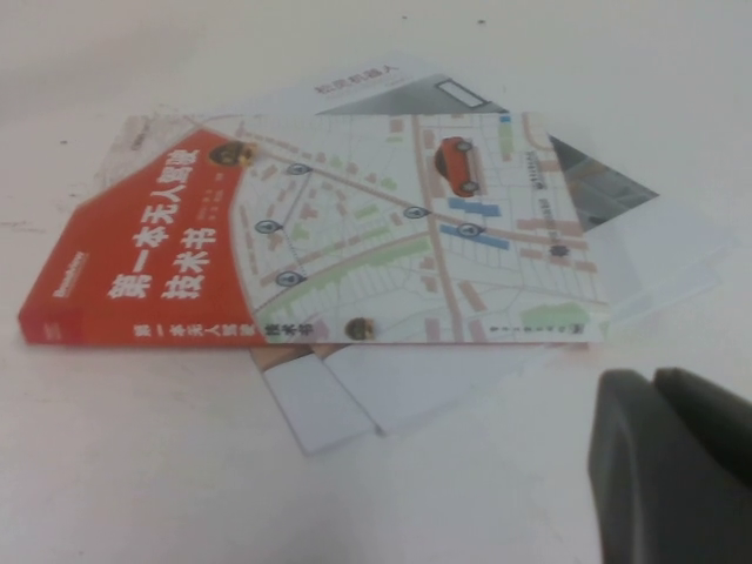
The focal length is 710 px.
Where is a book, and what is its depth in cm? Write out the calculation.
Location: (236, 229)
Edge pixels: (64, 231), (580, 228)
Apparent span = √((580 - 64)² + (231 - 228)²) = 516 px
Actual span ≈ 24.5 cm
Depth = focal length · actual span / apparent span = 710 · 24.5 / 516 = 33.7 cm
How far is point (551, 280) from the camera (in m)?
0.31
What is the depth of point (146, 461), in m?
0.27
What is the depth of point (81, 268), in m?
0.32
